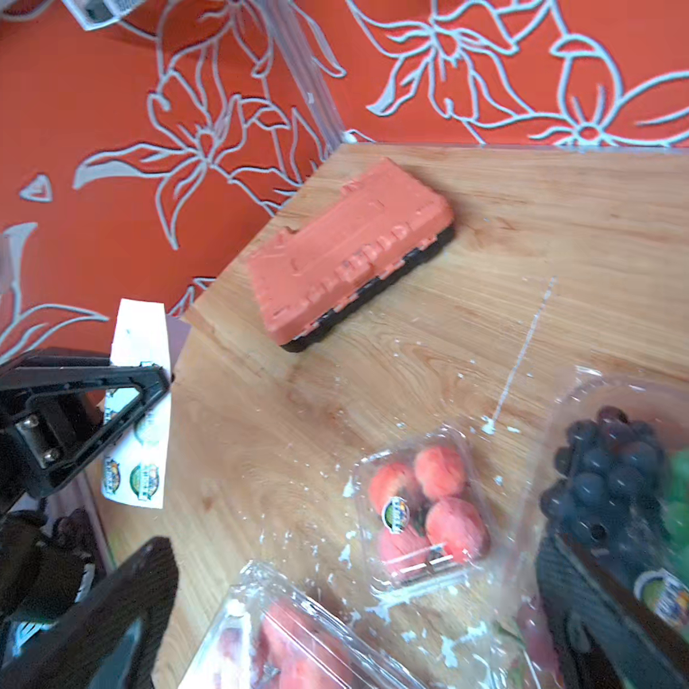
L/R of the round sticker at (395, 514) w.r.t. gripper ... right
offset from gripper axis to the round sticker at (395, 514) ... right: 0.03 m, down: 0.16 m
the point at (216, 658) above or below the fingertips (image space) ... below
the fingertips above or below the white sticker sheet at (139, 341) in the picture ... below
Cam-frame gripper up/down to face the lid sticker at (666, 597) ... down
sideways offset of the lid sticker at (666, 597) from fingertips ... right: 0.14 m
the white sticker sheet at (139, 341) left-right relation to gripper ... left
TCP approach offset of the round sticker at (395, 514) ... 0.14 m
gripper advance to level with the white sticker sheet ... 0.15 m
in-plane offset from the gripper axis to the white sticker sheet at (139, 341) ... left: 0.14 m, down: 0.02 m
